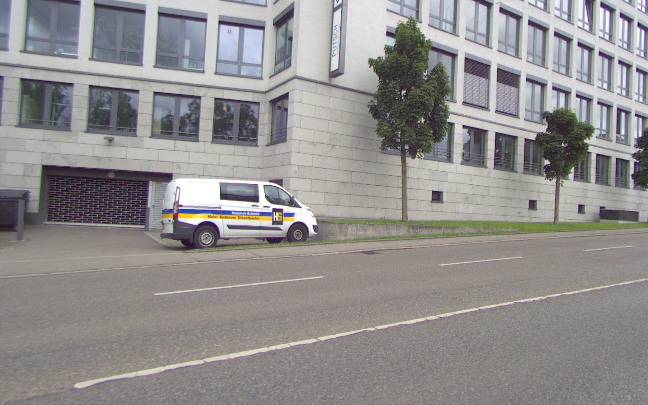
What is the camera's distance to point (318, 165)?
17890 millimetres

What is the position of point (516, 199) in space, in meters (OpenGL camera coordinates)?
(11.42, 0.19, -25.16)

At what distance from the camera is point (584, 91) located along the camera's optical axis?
2912cm

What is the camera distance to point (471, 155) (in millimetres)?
24355

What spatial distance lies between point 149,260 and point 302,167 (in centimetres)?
895

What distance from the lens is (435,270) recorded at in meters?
8.33

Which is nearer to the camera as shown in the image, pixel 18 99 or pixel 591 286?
pixel 591 286

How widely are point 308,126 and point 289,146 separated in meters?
1.23

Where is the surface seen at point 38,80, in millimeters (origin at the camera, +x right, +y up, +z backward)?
(-12343, 5059, -17769)

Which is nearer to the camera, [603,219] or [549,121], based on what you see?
[549,121]

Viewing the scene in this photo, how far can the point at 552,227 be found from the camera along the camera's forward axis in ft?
64.1

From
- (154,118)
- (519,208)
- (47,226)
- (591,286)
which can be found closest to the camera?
(591,286)

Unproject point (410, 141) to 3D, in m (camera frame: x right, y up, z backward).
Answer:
(3.60, 2.44, -17.48)

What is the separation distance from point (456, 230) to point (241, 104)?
12401 millimetres

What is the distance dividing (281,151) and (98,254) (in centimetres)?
920

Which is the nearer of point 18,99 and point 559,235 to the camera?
point 559,235

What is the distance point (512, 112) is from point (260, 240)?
1800cm

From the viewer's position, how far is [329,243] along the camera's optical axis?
40.3 ft

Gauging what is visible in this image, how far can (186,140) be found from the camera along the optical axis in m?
19.0

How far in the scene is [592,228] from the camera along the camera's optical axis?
19098 mm

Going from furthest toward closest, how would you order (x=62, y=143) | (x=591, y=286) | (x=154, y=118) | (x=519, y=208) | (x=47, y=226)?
(x=519, y=208), (x=154, y=118), (x=62, y=143), (x=47, y=226), (x=591, y=286)

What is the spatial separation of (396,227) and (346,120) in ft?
18.5

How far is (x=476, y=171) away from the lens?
76.1 ft
